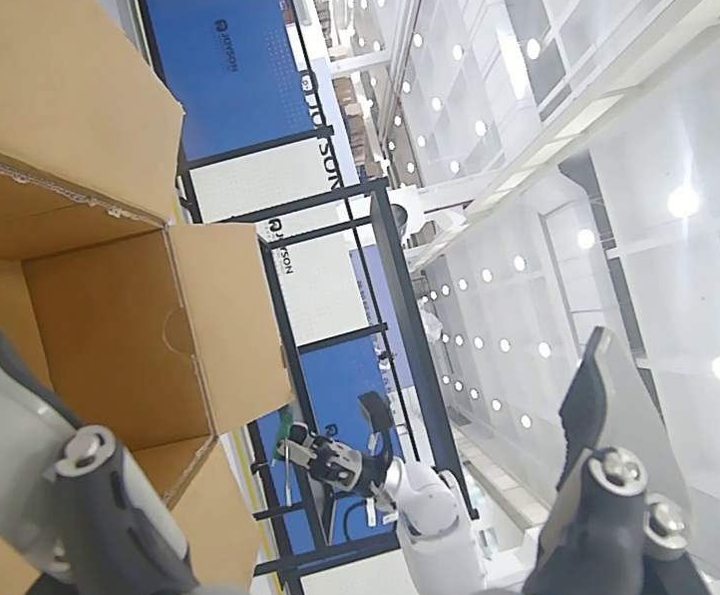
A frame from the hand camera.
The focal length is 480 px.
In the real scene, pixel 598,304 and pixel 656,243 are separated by 107 centimeters, point to point.
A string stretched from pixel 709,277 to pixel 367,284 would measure 326 centimeters.
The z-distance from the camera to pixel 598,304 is 553 centimeters.
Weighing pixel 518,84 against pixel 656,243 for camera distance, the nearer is pixel 656,243.
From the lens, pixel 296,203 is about 108 centimeters away.
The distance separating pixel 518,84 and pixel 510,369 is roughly 365 centimeters.
